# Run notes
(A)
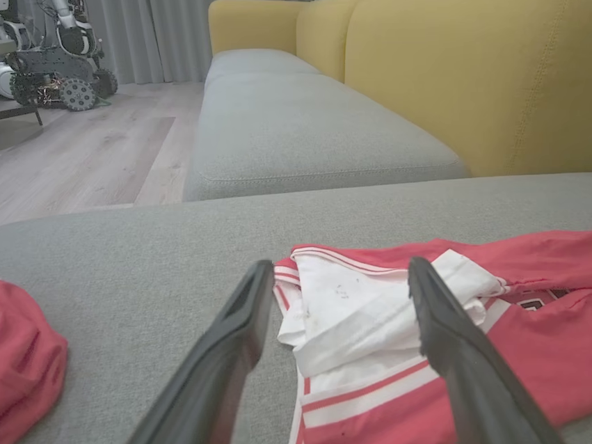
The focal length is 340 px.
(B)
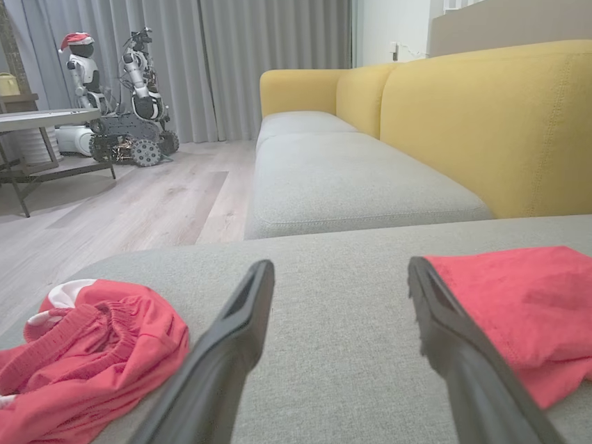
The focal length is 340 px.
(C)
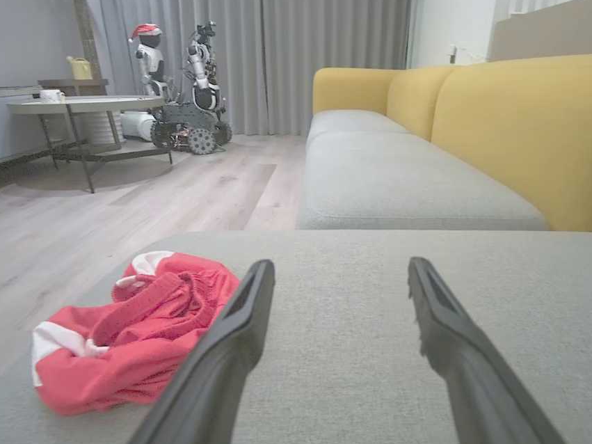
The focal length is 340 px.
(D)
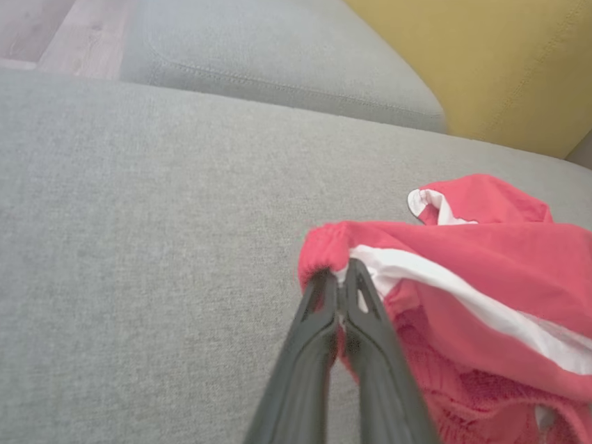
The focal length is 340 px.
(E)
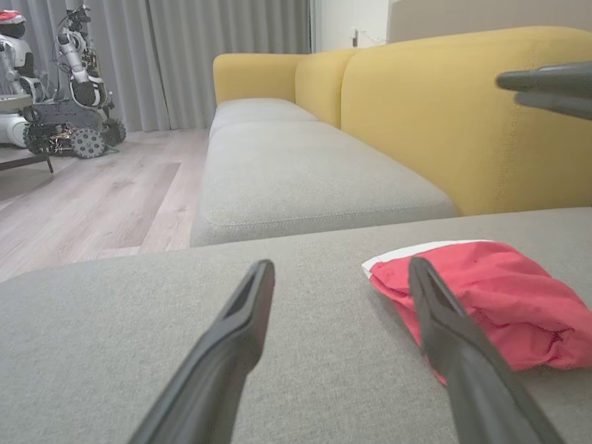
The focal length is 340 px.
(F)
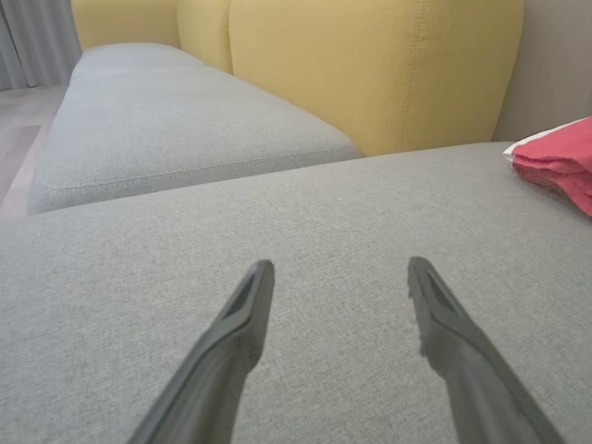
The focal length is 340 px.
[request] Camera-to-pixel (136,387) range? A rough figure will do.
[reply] 17 centimetres
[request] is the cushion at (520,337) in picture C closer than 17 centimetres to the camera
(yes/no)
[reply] No
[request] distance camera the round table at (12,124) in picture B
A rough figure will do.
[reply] 172 centimetres
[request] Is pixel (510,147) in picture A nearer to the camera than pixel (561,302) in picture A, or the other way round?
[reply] Pixel (561,302) in picture A
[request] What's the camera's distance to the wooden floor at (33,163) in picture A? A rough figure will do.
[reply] 161 centimetres
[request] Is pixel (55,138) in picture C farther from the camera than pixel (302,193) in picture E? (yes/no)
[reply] Yes
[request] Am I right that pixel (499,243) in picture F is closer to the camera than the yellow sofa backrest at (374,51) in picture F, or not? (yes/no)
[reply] Yes
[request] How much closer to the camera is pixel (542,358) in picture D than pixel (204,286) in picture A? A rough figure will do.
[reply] 17 centimetres
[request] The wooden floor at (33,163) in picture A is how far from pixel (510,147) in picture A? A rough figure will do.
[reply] 186 centimetres
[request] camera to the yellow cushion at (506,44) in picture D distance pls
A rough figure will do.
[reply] 58 centimetres
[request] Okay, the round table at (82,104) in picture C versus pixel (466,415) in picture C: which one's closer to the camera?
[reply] Pixel (466,415) in picture C
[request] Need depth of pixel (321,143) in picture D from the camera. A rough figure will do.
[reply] 33 centimetres
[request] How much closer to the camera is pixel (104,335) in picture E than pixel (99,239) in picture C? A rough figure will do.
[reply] 109 centimetres
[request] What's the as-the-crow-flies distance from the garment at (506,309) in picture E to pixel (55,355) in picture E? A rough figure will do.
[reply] 36 centimetres
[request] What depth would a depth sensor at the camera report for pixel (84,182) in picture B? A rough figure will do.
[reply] 242 centimetres
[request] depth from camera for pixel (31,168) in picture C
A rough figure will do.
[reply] 250 centimetres
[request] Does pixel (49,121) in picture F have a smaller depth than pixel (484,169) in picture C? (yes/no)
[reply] No
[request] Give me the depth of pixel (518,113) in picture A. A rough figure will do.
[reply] 60 centimetres
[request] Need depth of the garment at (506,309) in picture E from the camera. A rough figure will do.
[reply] 22 centimetres
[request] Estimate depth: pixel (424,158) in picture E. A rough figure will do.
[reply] 91 centimetres
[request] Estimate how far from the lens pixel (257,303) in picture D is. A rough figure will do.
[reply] 19 centimetres
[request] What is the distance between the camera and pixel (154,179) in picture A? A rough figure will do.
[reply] 145 centimetres
